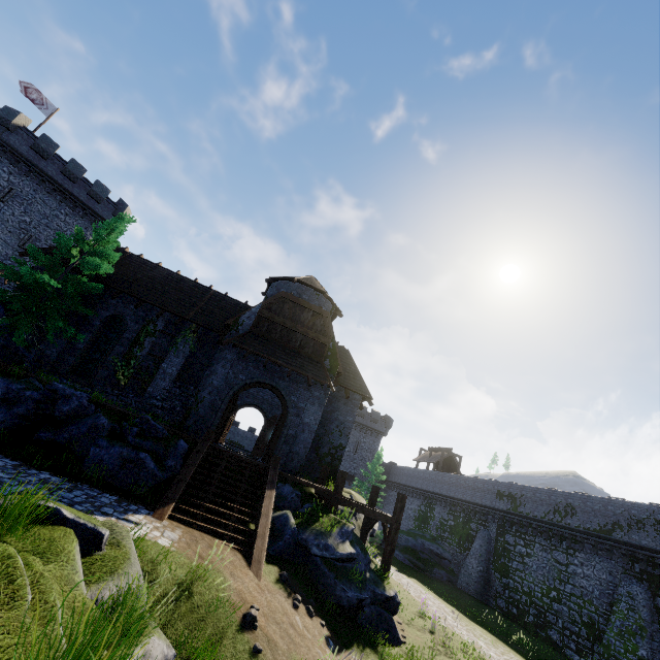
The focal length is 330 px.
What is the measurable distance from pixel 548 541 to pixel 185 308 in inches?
1294

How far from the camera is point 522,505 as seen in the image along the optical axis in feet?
96.9

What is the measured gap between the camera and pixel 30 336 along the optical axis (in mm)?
16281

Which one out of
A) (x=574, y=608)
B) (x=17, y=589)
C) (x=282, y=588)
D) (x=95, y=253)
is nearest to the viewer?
(x=17, y=589)

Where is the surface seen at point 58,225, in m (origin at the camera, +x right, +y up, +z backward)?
(-26.04, 10.03, -31.62)

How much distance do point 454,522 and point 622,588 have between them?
18.2 metres

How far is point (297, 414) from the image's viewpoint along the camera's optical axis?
17453 mm

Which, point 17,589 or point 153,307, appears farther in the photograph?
point 153,307

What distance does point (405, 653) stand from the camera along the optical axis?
12.0m

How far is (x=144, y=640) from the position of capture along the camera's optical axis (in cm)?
461

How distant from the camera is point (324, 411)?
20.9 meters

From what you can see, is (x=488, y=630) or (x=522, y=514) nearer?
(x=488, y=630)

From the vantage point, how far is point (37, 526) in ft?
17.0

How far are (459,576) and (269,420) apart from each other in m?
23.8

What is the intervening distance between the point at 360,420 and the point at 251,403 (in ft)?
98.3

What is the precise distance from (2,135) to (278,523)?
38217 millimetres

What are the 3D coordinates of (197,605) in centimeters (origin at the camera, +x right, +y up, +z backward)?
(-269, -559, -669)

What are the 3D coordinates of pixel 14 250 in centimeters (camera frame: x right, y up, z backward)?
(-2791, 708, -2923)

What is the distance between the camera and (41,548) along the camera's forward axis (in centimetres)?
458

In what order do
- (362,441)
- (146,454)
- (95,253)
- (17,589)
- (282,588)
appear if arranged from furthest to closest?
(362,441)
(95,253)
(146,454)
(282,588)
(17,589)

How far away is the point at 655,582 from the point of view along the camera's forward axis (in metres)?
19.7

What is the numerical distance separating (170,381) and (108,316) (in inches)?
208

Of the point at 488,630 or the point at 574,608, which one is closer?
the point at 488,630
